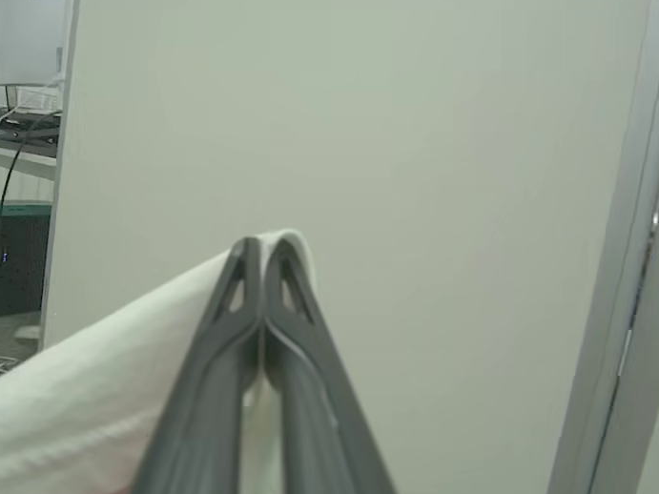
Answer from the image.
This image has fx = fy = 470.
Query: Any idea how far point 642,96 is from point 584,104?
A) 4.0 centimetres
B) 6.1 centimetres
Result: A
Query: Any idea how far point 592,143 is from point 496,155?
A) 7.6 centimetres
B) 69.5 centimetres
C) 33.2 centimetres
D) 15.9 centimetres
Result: A
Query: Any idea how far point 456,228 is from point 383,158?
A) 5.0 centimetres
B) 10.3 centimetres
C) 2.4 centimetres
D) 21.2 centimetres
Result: B
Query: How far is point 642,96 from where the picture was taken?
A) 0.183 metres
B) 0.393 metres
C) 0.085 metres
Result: B
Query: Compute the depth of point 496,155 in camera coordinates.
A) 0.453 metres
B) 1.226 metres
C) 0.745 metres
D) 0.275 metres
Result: A
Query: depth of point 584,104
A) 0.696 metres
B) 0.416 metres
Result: B
